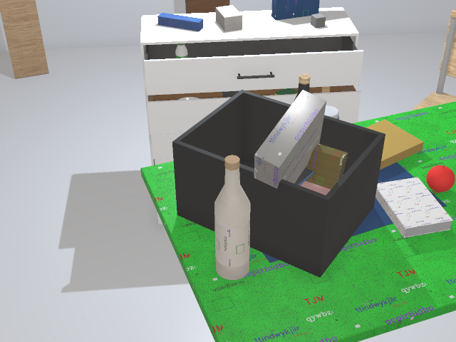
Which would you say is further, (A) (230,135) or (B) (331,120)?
(A) (230,135)

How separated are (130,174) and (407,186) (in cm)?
182.9

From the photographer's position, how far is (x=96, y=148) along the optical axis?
341.1 centimetres

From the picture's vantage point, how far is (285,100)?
255.6 centimetres

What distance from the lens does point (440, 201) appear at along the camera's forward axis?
1.65 metres

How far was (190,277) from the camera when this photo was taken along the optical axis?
143.9 centimetres

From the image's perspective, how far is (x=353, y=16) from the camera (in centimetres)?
448.3

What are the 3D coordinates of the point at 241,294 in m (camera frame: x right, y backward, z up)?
(0.029, -1.395, -0.269)

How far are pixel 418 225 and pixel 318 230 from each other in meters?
0.31

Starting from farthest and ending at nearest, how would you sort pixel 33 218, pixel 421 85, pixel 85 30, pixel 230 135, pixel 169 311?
pixel 85 30 > pixel 421 85 > pixel 33 218 > pixel 169 311 > pixel 230 135

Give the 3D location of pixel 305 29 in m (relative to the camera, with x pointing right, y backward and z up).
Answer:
(0.318, -2.641, 0.582)

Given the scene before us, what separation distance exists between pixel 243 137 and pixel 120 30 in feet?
9.45

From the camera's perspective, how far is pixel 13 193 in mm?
3098

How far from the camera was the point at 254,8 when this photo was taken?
14.376 feet

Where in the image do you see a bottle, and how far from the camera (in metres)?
[232, 225], 1.338 metres

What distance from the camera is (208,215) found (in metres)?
1.55

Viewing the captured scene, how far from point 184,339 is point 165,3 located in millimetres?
2617
